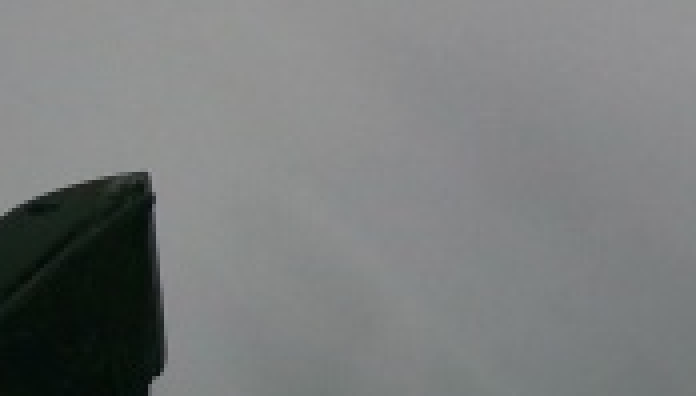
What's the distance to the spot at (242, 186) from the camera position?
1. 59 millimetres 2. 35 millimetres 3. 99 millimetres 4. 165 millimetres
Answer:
4
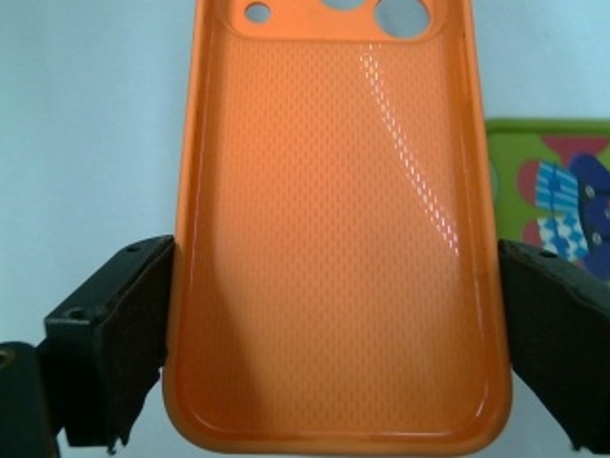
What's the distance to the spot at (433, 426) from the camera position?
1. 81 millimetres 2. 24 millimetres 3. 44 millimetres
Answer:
1
